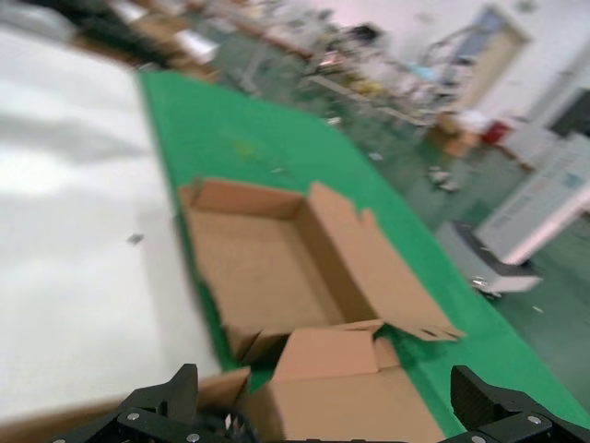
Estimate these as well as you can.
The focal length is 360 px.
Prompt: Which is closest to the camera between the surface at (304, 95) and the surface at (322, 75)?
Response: The surface at (304, 95)

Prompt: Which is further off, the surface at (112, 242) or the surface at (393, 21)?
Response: The surface at (393, 21)

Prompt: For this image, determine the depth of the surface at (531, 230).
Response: About 7.2 feet

